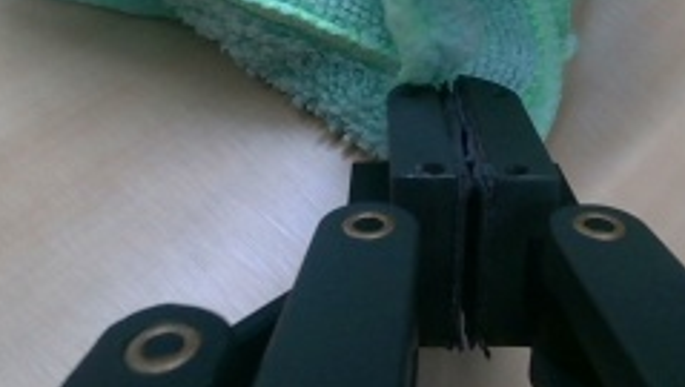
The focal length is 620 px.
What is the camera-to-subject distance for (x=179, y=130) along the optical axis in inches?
4.50

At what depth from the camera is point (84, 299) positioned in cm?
10.4

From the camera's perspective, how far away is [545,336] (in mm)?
78

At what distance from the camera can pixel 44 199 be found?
0.359 ft

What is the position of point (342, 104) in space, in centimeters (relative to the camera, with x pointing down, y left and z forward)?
(-1.5, 0.0, 10.2)

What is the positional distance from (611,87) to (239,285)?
81 millimetres

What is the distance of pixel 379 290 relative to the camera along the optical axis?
64mm

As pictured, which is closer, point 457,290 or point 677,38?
point 457,290

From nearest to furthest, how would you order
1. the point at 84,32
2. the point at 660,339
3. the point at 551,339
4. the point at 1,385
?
the point at 660,339, the point at 551,339, the point at 1,385, the point at 84,32

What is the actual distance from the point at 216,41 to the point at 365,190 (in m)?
0.05

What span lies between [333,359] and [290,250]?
52 millimetres

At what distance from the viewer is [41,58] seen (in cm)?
11.8

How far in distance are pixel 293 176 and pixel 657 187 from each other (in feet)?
0.22

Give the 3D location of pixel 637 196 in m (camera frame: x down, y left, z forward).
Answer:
(0.001, -0.056, 0.112)

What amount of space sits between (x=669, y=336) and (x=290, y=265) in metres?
0.06

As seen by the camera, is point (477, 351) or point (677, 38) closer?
point (477, 351)

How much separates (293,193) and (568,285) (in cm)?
5.7

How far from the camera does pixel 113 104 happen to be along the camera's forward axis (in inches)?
4.56

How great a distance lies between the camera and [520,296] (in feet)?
0.26

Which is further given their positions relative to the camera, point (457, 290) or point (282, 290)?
point (282, 290)

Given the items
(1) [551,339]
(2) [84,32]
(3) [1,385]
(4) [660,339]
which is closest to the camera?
(4) [660,339]

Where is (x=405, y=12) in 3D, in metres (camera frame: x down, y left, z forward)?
(-0.026, -0.009, 0.089)

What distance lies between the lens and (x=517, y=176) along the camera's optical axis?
0.248ft
